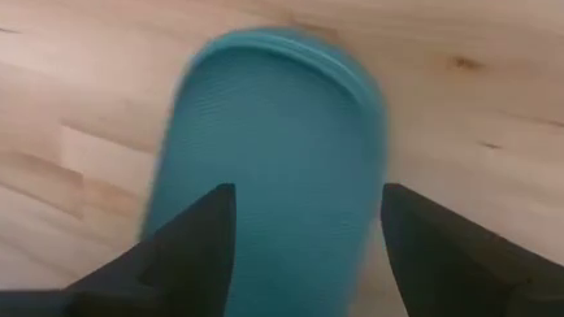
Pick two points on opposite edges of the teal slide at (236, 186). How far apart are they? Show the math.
Real size ≈ 9.2 cm
Endpoints: (158, 167), (371, 220)
Apparent size = √((371 − 158)² + (220 − 167)²) = 219 px
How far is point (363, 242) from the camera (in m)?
0.164
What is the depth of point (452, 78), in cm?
14.4
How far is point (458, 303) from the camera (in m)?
0.071
